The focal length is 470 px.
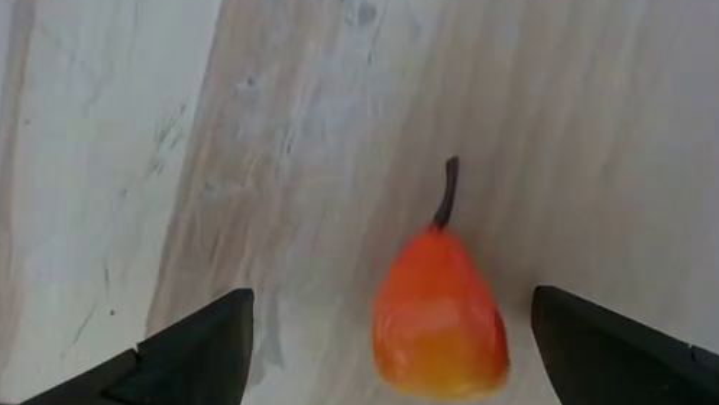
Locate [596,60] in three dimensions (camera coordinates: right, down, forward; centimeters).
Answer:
(5.1, -3.0, 10.2)

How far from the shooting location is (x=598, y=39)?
3.99 inches

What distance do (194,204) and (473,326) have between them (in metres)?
0.071

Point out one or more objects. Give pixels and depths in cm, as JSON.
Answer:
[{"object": "small orange-red fruit", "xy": [437, 317], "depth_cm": 8.8}]

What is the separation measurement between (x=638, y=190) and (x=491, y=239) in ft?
0.112

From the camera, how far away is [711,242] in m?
0.108

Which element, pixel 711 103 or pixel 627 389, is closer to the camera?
pixel 627 389

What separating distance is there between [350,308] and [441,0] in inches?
2.91

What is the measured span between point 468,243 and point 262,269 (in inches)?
1.99

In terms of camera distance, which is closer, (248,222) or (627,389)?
(627,389)

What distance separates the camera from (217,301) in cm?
9.6

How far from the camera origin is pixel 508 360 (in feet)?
0.309

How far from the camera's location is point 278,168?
0.111 m

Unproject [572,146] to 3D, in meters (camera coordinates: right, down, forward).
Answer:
(0.047, -0.012, 0.106)

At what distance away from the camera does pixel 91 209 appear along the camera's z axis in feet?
0.382

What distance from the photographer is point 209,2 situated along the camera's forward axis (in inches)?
4.15

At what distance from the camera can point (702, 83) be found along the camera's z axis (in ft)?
0.333
